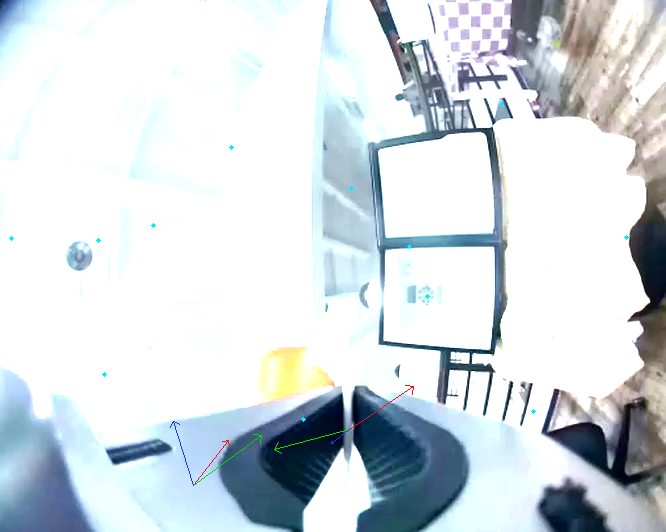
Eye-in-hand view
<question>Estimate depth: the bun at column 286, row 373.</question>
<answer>0.11 metres</answer>
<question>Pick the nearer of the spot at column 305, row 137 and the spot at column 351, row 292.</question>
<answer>The spot at column 305, row 137</answer>
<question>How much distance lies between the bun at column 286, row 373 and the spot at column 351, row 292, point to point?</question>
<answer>4.82 metres</answer>
